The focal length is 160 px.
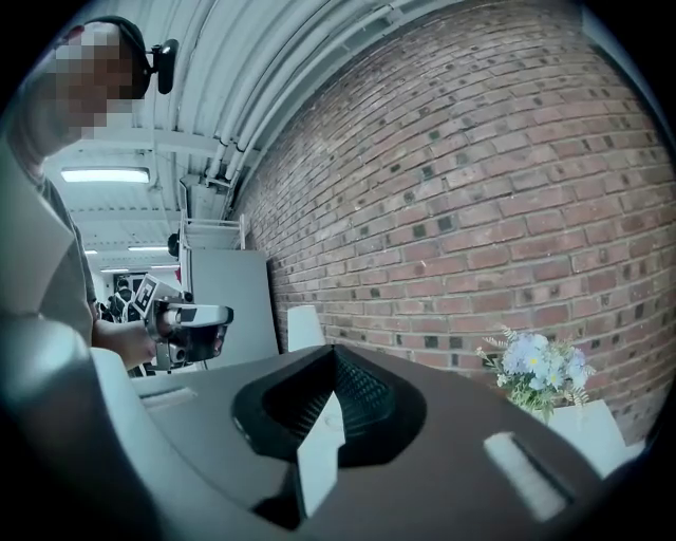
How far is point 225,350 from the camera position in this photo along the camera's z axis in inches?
30.26

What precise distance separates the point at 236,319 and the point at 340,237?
2.609 feet

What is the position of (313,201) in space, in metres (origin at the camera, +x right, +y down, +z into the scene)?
(-0.137, -0.359, 0.791)

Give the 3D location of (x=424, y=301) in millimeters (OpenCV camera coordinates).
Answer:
(264, 99, 461)

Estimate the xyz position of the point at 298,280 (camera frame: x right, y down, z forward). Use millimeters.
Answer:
(-241, 62, 920)

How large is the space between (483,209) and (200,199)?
2.723m

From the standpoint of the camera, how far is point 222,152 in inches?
41.28

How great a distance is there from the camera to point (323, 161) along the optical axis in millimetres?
725

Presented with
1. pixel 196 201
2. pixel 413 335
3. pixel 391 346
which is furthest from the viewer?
pixel 196 201

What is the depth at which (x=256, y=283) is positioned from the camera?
997 mm

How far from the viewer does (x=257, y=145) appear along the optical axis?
53.47 inches

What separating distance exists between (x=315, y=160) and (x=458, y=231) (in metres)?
0.782

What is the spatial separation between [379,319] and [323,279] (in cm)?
33.1

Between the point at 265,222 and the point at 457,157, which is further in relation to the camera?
the point at 265,222

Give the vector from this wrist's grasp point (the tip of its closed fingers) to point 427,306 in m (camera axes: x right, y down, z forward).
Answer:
(0.280, 0.062, 0.348)

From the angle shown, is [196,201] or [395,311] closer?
[395,311]

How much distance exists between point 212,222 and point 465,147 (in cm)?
184.3

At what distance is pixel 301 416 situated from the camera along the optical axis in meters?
0.067

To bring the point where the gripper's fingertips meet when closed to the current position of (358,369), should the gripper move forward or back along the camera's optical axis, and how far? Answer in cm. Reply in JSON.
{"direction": "back", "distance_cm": 3.1}

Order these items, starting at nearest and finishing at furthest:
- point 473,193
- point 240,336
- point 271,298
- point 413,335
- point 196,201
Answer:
1. point 473,193
2. point 413,335
3. point 240,336
4. point 271,298
5. point 196,201

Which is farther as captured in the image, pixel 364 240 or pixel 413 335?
pixel 364 240

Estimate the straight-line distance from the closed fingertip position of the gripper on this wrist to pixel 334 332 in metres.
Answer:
0.679

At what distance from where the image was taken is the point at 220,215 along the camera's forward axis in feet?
6.870

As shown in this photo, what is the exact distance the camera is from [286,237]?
98.8 centimetres

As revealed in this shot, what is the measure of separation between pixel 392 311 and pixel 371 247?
241mm

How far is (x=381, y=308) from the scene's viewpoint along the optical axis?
0.564 meters

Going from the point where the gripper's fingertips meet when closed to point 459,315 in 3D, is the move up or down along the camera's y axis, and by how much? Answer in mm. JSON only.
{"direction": "down", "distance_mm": 78}
